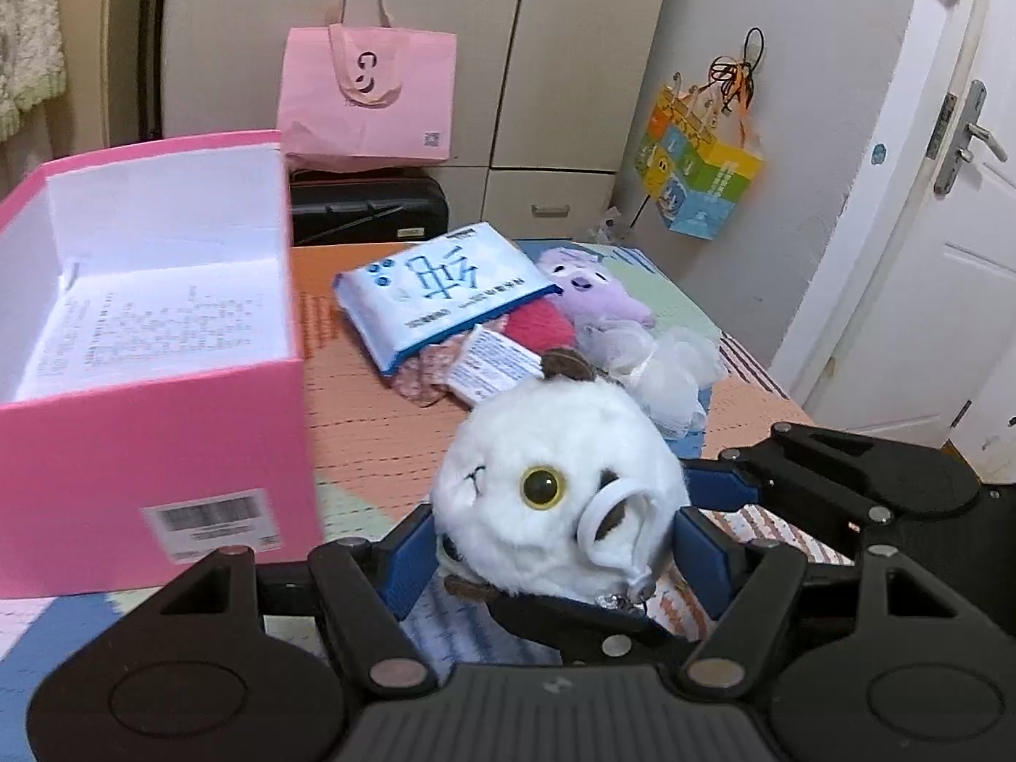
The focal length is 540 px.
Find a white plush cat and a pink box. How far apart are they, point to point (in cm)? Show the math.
White plush cat: pixel (556, 494), depth ≈ 13.2 cm
Pink box: pixel (138, 392), depth ≈ 12.7 cm
Difference in the image plane ≈ 12.7 cm
Depth difference = 13.2 - 12.7 = 0.5 cm
Straight-line distance = sqrt(difference in the image plane^2 + depth difference^2) = sqrt(12.7^2 + 0.5^2) = 12.7 cm
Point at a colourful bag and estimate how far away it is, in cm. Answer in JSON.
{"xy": [698, 156], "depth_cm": 85.3}
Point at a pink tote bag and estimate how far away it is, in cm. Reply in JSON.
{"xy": [367, 98], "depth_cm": 79.9}
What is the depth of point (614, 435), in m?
0.143
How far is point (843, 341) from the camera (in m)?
0.905
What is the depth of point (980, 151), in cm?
66.4
